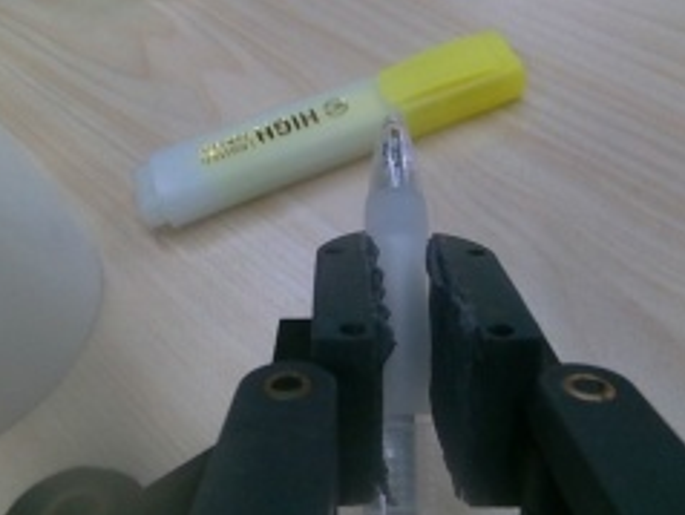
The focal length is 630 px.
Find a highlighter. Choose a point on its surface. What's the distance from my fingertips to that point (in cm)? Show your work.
Where the fingertips would meet: pixel (393, 286), depth ~ 11.2 cm
Highlighter: pixel (450, 84), depth ~ 18.5 cm
Forward = object depth - fingertip depth = 18.5 - 11.2 = 7.3 cm
Right of the fingertips ~ 2.2 cm
Down from the fingertips ~ -5.5 cm
Distance = sqrt(forward**2 + right**2 + down**2) = sqrt(7.3**2 + 2.2**2 + (-5.5)**2) = 9.4 cm
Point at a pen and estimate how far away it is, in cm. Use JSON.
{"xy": [398, 228], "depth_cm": 11.9}
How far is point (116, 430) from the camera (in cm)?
16.1
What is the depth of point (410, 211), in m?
0.12
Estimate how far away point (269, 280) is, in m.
0.18
